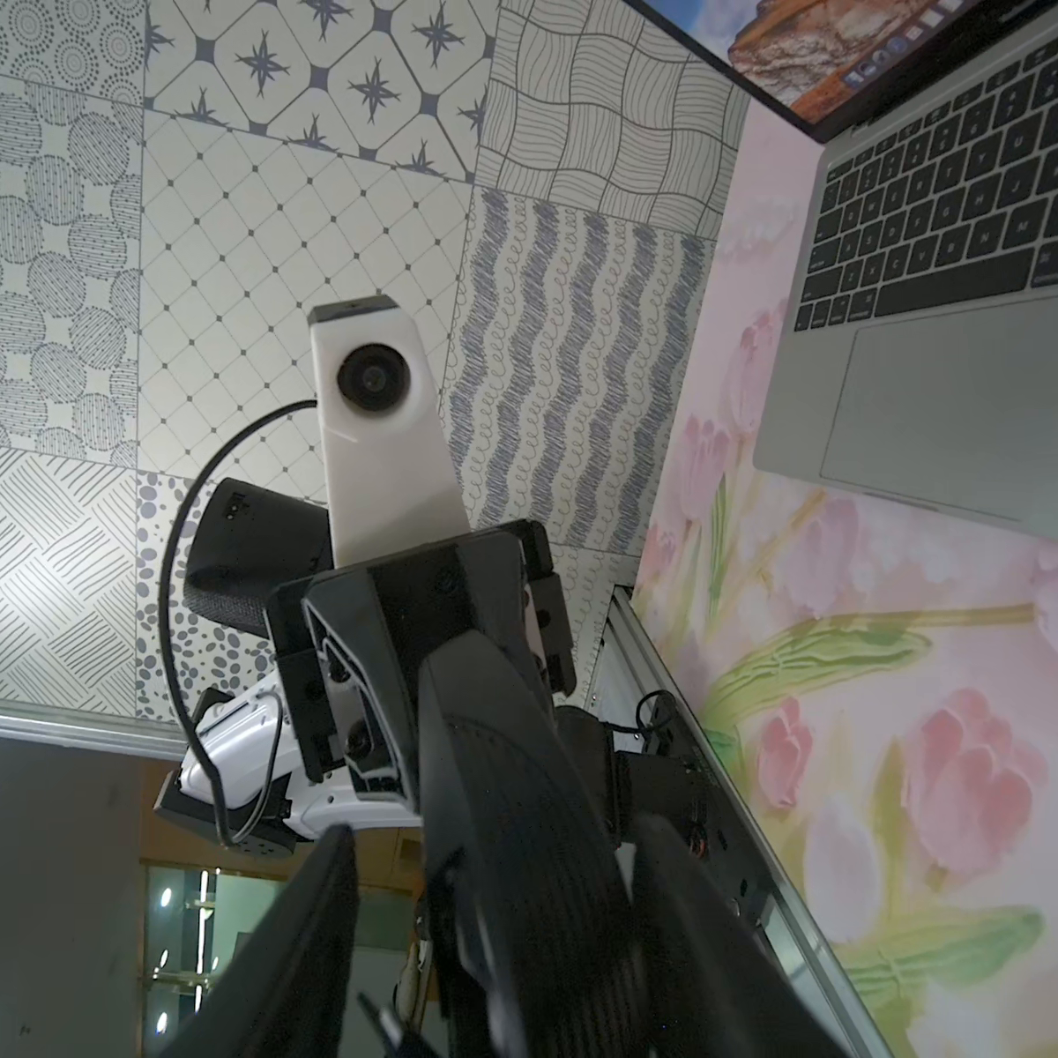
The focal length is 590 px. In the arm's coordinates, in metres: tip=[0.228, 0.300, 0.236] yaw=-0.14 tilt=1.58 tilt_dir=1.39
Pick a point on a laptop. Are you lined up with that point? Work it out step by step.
Laptop: pixel (1025, 411)
Spot straight below the gripper: (492, 854)
Gap right in the picture ~ 0.070 m
Gap up in the picture ~ 0.177 m
Picture right, in the arm's axes = (cos(yaw), sin(yaw)) = (cos(-0.14), sin(-0.14)) = (0.990, -0.140)
Picture up, in the arm's axes = (-sin(yaw), cos(yaw)) = (0.140, 0.990)
Move = gap right * picture right + gap up * picture up = 0.070 * (0.990, -0.140) + 0.177 * (0.140, 0.990) = (0.094, 0.165) m
New position = tip + move = (0.228, 0.300) + (0.094, 0.165) = (0.322, 0.465) m
Length of the move = sqrt(0.094**2 + 0.165**2) = 0.190 m
Lined up (within 0.02 m)? 0.190 >= 0.02, so no
